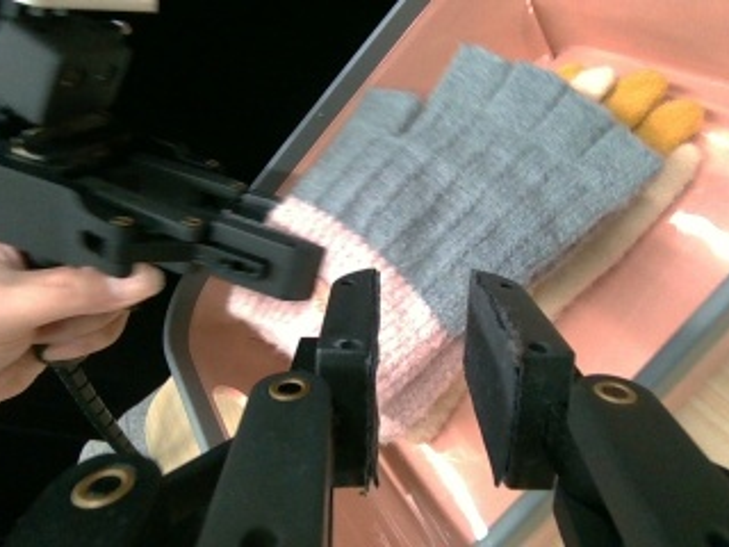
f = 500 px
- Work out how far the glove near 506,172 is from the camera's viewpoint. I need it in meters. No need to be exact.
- Roughly 0.19 meters from the viewpoint.
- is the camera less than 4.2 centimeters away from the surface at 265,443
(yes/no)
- No.
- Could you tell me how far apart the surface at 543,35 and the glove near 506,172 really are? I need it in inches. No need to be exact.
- Around 5 inches, point to point.
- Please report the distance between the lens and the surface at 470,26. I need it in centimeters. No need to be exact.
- Estimated at 25 centimeters.
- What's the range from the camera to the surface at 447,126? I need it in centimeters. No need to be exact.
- Its depth is about 21 centimeters.
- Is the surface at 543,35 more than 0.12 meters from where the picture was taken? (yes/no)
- Yes.
